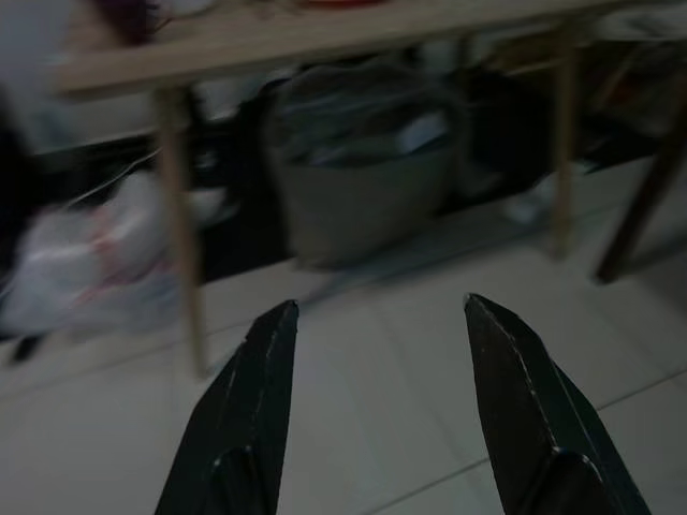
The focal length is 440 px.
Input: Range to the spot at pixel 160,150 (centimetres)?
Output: I'd estimate 74.0 cm.
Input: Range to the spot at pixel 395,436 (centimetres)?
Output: I'd estimate 87.2 cm.
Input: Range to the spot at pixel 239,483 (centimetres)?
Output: I'd estimate 6.8 cm.
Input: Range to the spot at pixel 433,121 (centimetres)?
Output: I'd estimate 97.1 cm.
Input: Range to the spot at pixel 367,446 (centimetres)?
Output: I'd estimate 86.0 cm.
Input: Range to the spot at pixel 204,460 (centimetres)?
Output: I'd estimate 6.4 cm.
